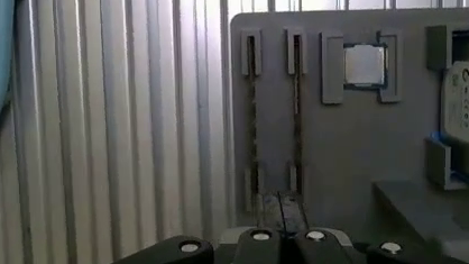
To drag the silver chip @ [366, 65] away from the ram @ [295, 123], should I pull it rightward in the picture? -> Yes.
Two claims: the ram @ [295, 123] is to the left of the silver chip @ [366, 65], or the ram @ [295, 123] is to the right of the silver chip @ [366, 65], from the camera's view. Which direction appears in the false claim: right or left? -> Right.
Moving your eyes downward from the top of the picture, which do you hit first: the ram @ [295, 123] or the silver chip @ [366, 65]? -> The silver chip.
